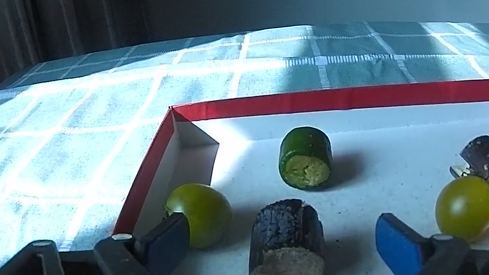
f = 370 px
### Is the dark cut cylinder @ column 287, row 246's center x pixel coordinate less than the green tomato @ column 200, row 213's?
a. yes b. no
b.

### Reading the image from its right edge, does the green cut cylinder @ column 305, row 156 come later than the green tomato @ column 200, row 213?
a. yes b. no
b.

